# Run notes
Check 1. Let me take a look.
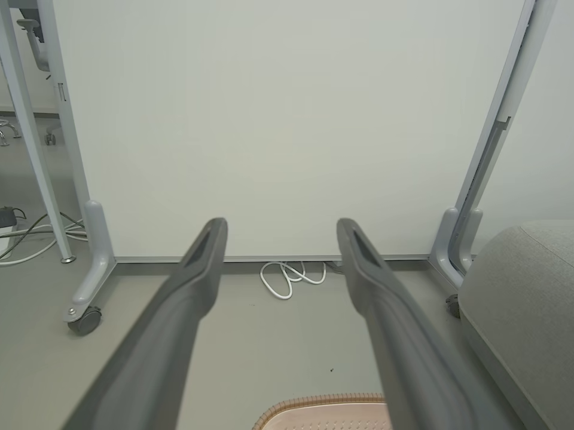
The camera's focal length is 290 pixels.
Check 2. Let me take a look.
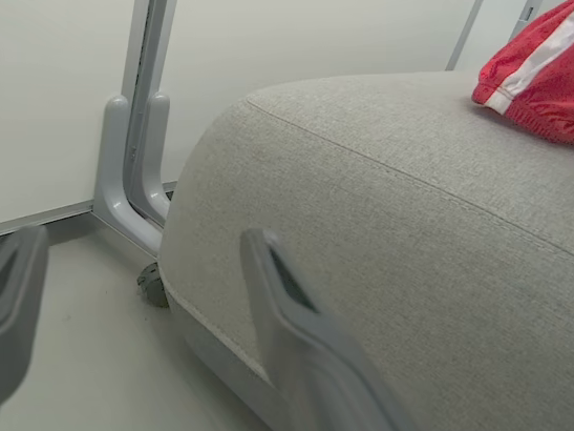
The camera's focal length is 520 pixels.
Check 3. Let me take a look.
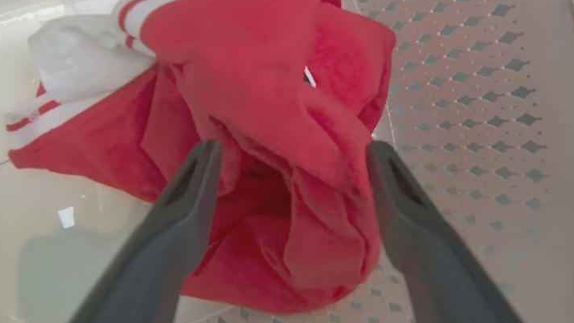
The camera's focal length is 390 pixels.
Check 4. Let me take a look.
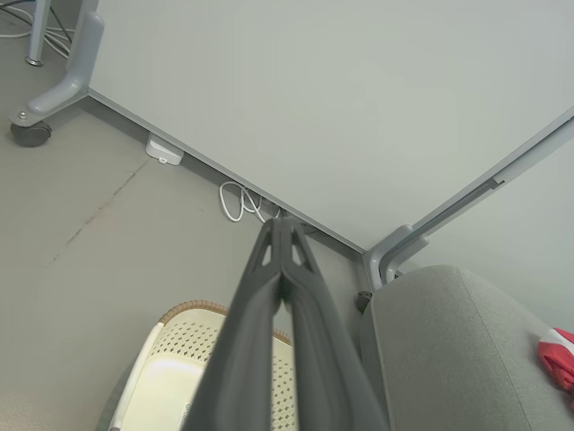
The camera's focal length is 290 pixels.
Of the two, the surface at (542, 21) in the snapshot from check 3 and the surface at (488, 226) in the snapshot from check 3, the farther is the surface at (488, 226) in the snapshot from check 3.
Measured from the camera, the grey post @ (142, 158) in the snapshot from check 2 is seven hundred fifty-three millimetres away.
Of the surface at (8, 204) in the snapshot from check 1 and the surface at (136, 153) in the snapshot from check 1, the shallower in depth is the surface at (136, 153) in the snapshot from check 1.
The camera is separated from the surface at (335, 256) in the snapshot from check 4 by nine hundred eighty-seven millimetres.
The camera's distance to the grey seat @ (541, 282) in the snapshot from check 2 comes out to three hundred forty-four millimetres.
